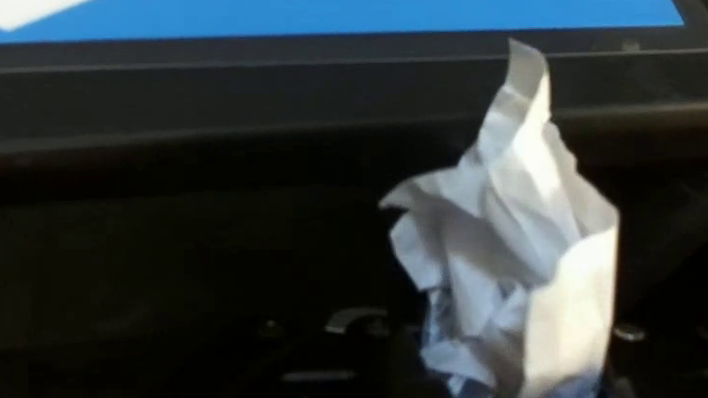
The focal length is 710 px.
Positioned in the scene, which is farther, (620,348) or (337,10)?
(337,10)

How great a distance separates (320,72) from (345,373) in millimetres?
57

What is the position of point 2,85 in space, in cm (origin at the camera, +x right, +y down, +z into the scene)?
(-6.3, -2.0, 12.5)

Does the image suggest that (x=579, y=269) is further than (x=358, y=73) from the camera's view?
No

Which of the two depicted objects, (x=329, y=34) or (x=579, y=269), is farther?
(x=329, y=34)

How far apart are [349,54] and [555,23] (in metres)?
0.046

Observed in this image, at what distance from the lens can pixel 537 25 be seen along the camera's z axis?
0.152 meters

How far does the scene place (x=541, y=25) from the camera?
0.152 metres

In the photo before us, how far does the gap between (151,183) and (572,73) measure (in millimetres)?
86

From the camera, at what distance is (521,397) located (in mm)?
117

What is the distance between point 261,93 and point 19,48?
4.6 centimetres

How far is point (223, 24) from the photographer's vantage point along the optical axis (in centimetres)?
13.9

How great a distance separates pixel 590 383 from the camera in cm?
11.9

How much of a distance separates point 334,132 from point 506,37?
0.044 m

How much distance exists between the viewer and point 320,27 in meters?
0.142

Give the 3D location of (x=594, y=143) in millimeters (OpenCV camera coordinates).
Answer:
(49, -11, 149)

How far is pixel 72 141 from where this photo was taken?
4.81 inches

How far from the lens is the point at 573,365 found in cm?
11.7

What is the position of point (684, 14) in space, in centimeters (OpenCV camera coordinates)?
(7.2, -4.1, 16.1)

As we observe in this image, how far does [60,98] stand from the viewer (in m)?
0.125

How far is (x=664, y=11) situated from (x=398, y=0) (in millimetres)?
60
